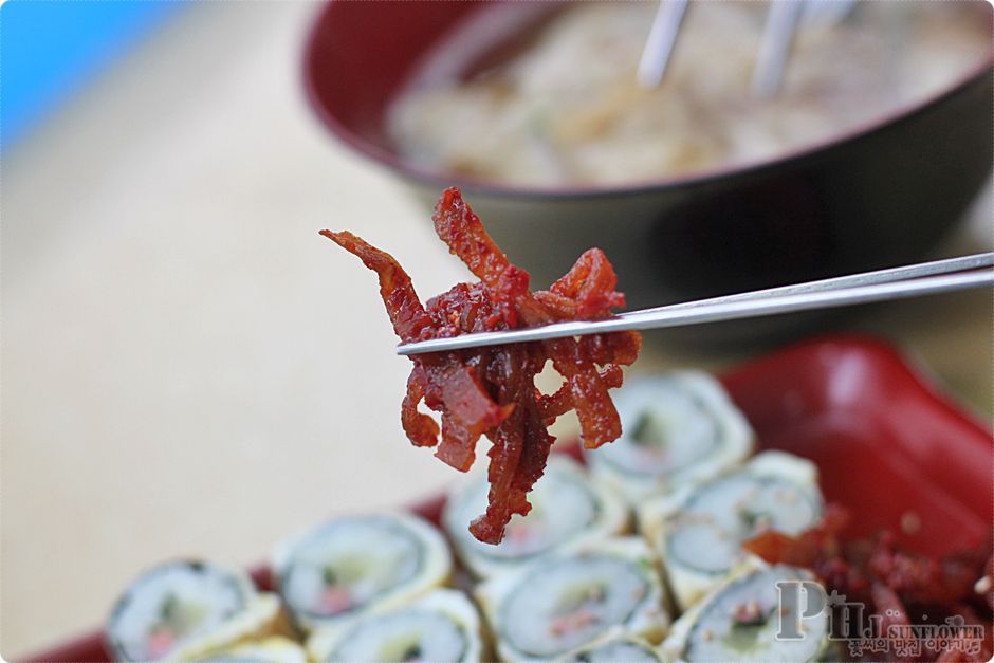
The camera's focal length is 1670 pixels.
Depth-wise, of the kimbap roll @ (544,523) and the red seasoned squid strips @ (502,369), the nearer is the red seasoned squid strips.
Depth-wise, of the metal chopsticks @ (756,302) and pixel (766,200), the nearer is the metal chopsticks @ (756,302).
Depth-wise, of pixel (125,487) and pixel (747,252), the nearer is pixel (747,252).
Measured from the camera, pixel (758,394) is 47.0 cm away.
